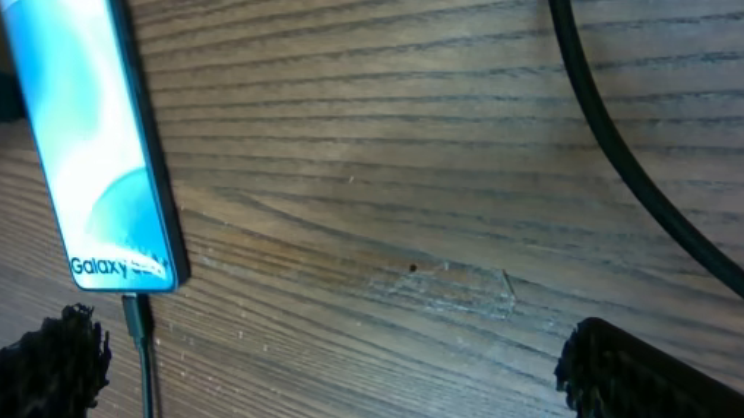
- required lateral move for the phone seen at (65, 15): Left.
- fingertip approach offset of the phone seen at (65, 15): 13.4 centimetres.
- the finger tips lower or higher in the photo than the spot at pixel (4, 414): Higher.
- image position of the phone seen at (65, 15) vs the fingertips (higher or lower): Higher.
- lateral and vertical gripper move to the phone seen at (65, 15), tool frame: 11.9 centimetres left and 4.7 centimetres up.
